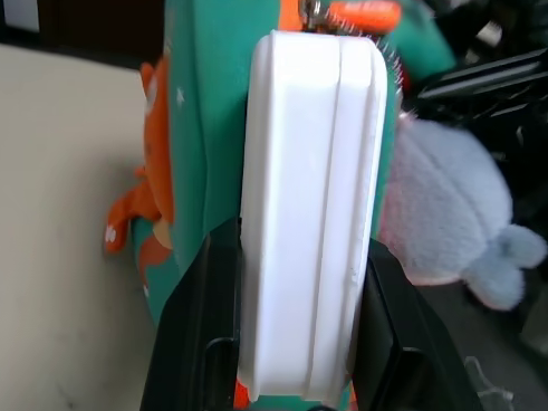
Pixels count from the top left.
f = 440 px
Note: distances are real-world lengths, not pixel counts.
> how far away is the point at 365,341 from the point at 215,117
7.8 cm.
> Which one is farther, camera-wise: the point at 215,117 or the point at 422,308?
The point at 215,117.
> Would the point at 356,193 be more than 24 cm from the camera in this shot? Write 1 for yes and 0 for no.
0
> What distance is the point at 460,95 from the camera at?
20.0 cm.
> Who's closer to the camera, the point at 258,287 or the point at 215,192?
The point at 258,287.
